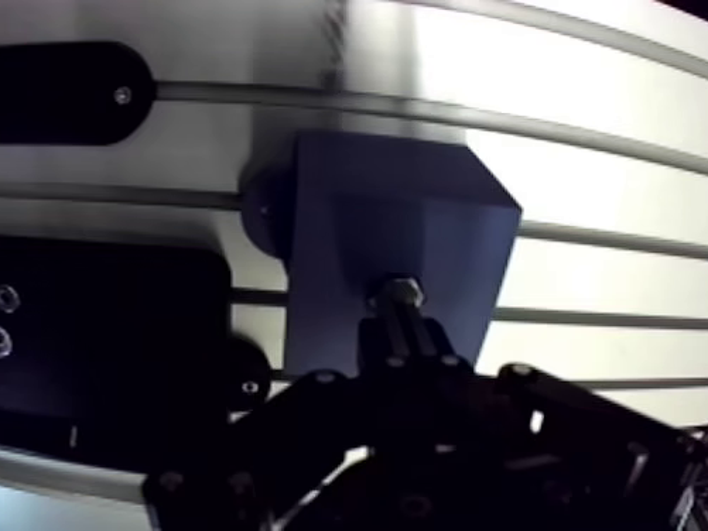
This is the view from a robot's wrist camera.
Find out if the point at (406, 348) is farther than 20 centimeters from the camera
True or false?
False
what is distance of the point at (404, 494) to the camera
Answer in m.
Around 0.084 meters
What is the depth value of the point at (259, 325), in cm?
Around 27.4 centimeters
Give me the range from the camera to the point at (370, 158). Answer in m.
Around 0.198 meters
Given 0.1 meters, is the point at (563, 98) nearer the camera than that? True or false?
False
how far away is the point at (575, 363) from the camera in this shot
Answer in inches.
Around 12.0 inches
